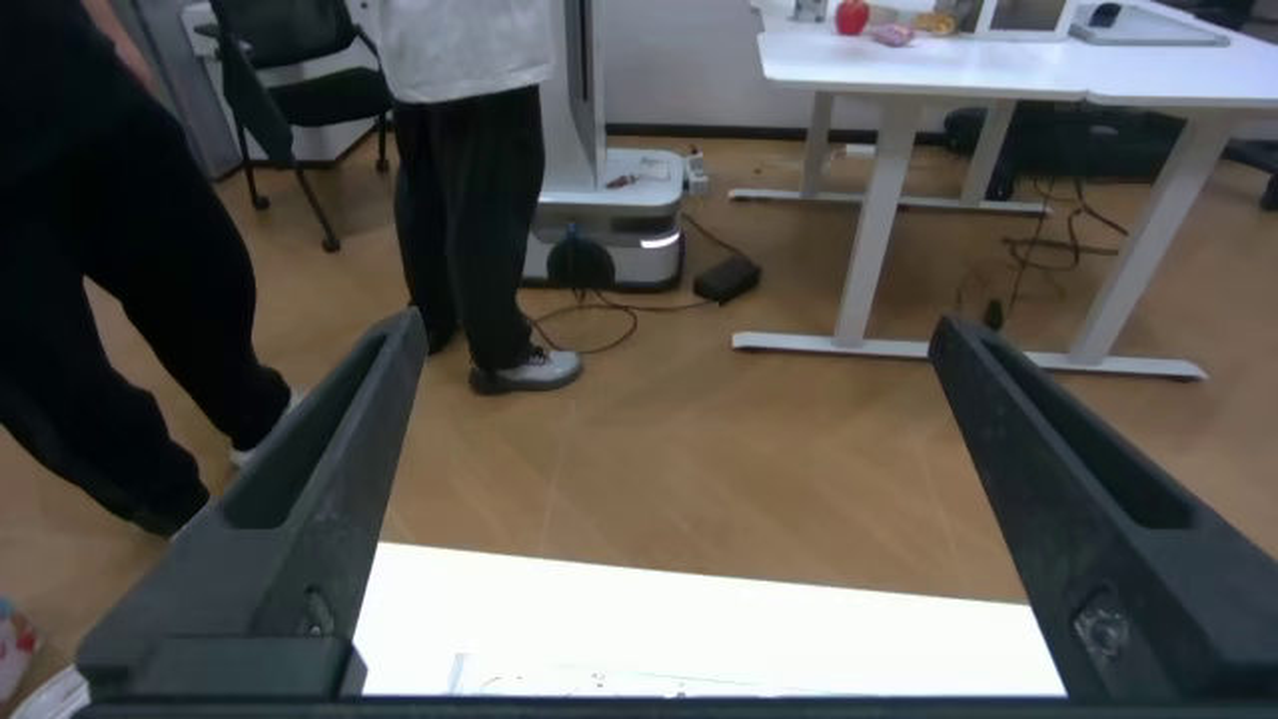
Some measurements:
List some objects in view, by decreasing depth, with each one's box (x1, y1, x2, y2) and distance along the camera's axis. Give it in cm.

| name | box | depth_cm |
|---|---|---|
| black office chair | [212, 0, 391, 252] | 214.2 |
| black power adapter | [693, 254, 761, 306] | 191.4 |
| white mobile robot base | [523, 0, 685, 292] | 179.4 |
| black power adapter | [982, 298, 1006, 332] | 178.7 |

